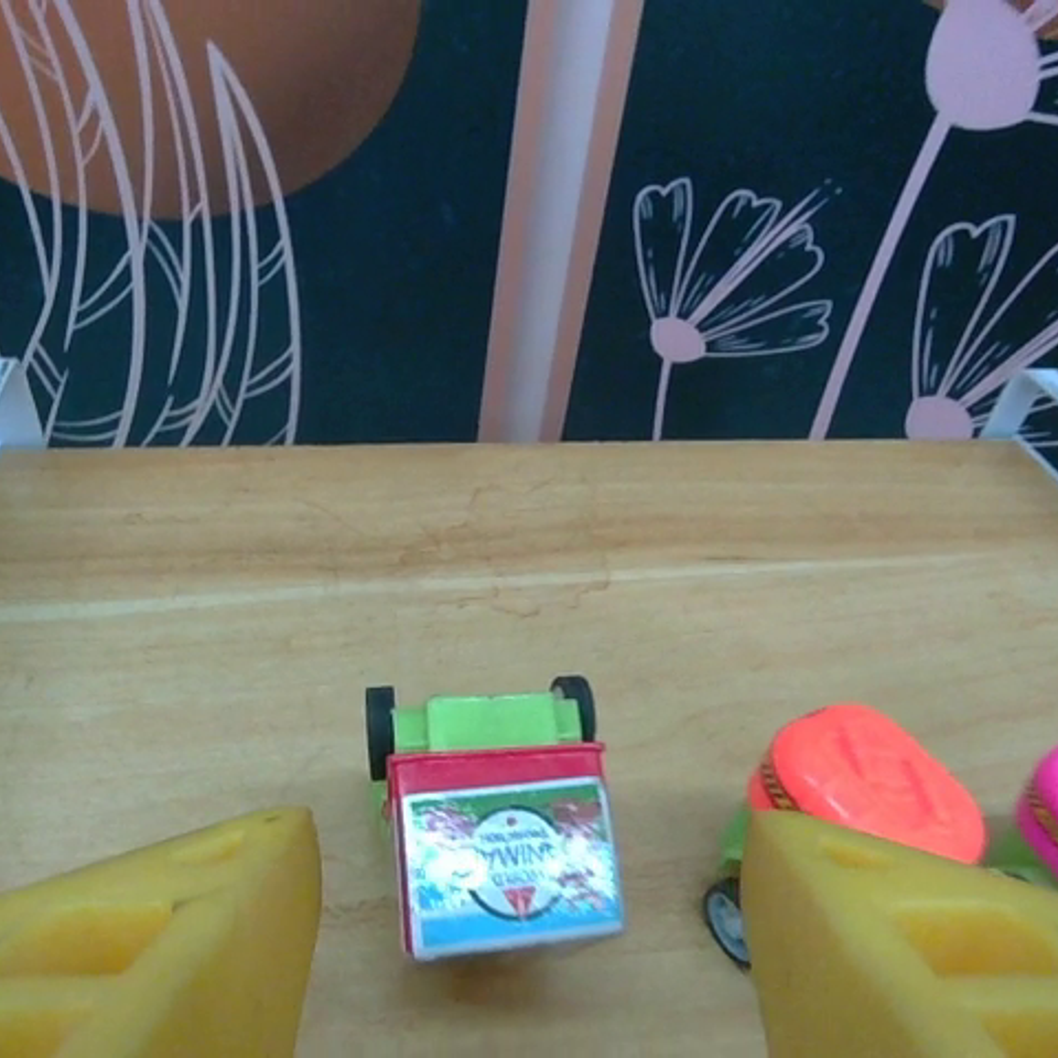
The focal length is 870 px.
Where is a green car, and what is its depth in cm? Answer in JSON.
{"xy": [549, 717], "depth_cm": 11.4}
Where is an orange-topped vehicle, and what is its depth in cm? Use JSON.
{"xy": [843, 765], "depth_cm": 12.4}
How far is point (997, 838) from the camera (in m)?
0.151
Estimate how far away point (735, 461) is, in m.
0.244
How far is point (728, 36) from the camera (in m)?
0.333
